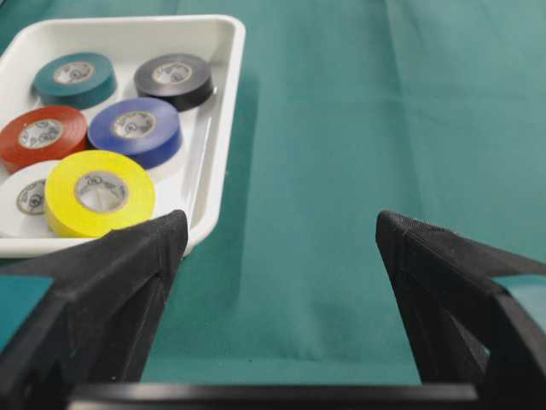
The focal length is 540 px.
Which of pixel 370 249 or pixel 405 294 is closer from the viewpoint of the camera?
pixel 405 294

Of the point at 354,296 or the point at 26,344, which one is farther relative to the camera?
the point at 354,296

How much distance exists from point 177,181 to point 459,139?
23.4cm

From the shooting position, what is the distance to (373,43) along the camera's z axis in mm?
559

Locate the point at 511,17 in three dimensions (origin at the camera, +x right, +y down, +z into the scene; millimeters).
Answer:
(268, -199, 583)

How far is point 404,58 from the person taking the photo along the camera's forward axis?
0.54 meters

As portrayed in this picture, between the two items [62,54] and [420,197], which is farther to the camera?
[62,54]

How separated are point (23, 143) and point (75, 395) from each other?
0.39m

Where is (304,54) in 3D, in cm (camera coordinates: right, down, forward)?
(4.1, -15.0, 55.2)

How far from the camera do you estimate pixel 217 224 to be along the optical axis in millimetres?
398

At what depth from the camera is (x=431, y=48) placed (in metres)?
0.55

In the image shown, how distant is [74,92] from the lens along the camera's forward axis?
1.588 feet

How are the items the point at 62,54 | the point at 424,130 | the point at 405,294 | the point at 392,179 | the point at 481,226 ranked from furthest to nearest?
the point at 62,54, the point at 424,130, the point at 392,179, the point at 481,226, the point at 405,294

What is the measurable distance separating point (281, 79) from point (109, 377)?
0.43 m

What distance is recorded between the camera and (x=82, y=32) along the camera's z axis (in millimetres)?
531

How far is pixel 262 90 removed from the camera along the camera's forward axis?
0.51m

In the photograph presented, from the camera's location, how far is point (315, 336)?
332mm

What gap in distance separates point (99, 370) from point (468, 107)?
1.423 feet

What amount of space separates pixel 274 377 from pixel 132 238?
8.26 inches

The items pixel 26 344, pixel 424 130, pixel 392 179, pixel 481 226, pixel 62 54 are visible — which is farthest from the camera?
pixel 62 54

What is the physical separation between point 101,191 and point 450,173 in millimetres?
264

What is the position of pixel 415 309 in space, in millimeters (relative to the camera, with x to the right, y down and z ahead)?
(38, 27, 135)

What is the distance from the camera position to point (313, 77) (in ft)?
1.71
